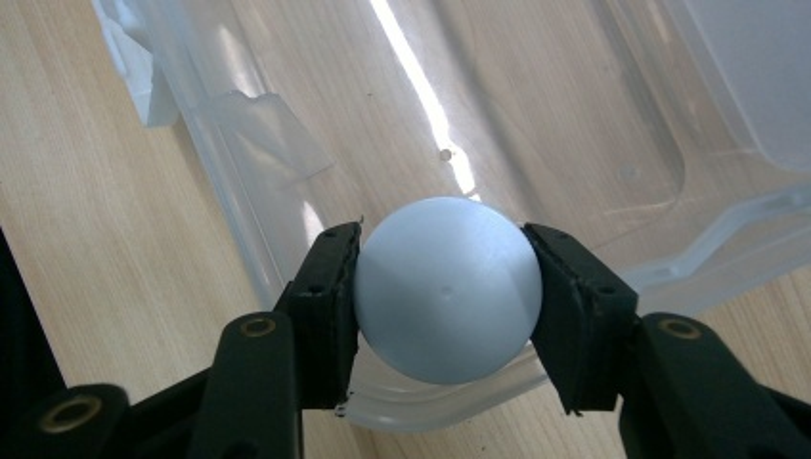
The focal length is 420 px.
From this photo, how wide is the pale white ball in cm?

3.9 centimeters

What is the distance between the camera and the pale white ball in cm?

8.3 centimeters

